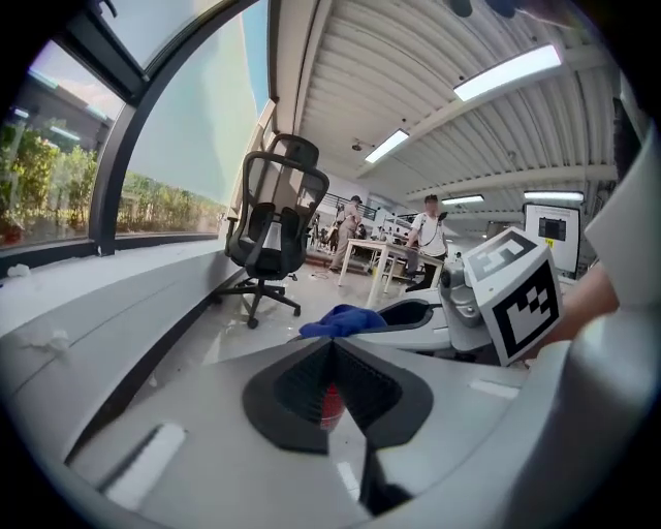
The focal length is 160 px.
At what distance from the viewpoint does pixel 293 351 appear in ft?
0.262

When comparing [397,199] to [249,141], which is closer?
[249,141]

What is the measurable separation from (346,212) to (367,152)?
155.1 cm

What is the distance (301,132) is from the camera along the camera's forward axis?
2.856m

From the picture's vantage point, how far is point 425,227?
1.956 meters

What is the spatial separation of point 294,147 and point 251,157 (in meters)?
0.245

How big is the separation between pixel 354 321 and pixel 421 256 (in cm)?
176.7

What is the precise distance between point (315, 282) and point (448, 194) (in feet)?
13.920

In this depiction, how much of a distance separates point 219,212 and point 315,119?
8.289ft

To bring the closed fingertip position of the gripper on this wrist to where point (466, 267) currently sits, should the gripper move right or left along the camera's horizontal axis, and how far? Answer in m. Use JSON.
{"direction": "right", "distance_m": 0.120}

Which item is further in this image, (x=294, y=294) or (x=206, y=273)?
(x=294, y=294)

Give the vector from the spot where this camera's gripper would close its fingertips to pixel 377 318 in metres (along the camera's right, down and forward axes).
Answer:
(0.048, 0.012, 0.056)

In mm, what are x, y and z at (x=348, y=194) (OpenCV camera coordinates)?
(650, -2102, 4695)

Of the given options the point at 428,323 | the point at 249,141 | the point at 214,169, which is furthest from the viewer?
the point at 249,141

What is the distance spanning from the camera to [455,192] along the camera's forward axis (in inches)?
126.22

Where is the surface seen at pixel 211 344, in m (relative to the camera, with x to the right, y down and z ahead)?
(-0.574, 0.412, 0.608)

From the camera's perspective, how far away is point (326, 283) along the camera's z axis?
2.343m

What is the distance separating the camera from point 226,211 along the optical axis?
1.693 metres

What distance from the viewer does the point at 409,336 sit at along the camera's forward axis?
116mm

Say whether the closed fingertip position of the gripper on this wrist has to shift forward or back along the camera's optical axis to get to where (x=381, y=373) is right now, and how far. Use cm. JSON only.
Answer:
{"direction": "back", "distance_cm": 4.9}

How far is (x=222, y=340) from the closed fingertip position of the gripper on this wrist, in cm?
86.2

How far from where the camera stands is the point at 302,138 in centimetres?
74.7

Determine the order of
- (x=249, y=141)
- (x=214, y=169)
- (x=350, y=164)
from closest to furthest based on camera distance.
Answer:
(x=214, y=169), (x=249, y=141), (x=350, y=164)

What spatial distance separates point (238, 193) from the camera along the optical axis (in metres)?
1.779

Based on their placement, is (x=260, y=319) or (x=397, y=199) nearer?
(x=260, y=319)

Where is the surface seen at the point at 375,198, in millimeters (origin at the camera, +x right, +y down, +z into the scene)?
(1548, -2037, 4788)

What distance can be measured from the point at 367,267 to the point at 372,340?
4.481m
